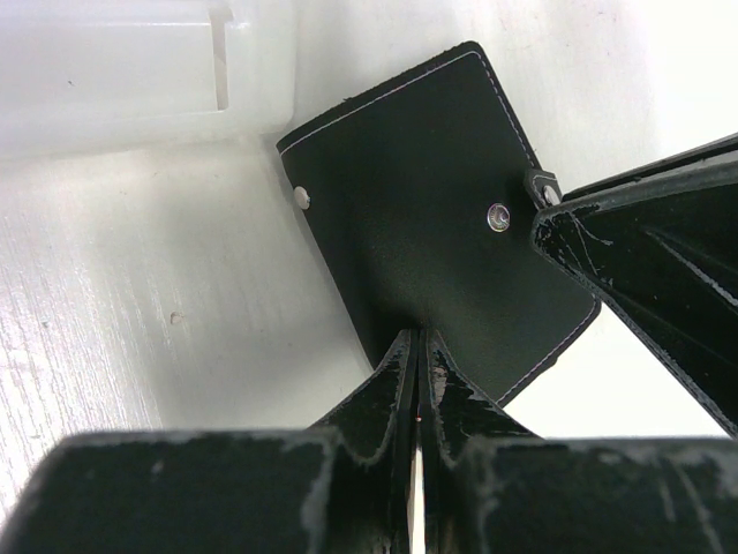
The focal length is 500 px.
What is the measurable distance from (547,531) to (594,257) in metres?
0.110

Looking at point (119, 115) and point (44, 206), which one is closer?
point (119, 115)

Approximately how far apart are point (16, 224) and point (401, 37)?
0.397 ft

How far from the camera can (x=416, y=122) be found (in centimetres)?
14.8

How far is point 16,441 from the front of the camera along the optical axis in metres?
0.121

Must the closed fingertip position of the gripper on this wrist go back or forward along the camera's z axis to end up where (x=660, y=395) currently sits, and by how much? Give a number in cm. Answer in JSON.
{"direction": "forward", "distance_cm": 6.6}

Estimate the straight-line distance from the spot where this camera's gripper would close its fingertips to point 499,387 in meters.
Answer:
0.035

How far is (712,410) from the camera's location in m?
0.101

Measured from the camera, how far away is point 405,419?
83 millimetres

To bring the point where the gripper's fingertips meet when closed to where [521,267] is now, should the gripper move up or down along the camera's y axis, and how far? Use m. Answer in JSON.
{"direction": "up", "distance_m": 0.022}

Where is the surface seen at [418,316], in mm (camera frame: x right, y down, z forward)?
(15, 12, 150)

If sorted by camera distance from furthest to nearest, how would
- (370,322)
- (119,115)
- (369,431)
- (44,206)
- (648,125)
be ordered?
(648,125)
(370,322)
(44,206)
(119,115)
(369,431)

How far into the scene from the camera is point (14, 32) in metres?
0.087

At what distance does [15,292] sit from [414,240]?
3.86 inches

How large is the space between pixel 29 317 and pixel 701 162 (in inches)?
6.07

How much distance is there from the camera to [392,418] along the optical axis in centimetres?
8.2

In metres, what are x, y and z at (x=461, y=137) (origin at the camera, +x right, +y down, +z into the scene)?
(0.029, -0.043, 0.153)

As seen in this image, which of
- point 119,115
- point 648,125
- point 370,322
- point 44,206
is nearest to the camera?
point 119,115

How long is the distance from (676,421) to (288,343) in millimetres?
189

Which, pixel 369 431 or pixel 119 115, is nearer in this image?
pixel 369 431

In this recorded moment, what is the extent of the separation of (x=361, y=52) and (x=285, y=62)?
0.084 feet

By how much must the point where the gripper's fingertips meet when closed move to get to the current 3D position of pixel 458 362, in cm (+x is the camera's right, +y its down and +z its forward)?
(1.3, 0.8, 0.6)

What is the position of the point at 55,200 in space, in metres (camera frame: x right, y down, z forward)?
(-0.073, -0.018, 0.125)

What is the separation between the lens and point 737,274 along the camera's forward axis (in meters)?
0.093

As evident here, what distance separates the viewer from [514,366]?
0.161 m

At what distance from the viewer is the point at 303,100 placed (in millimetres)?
151

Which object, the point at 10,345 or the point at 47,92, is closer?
the point at 47,92
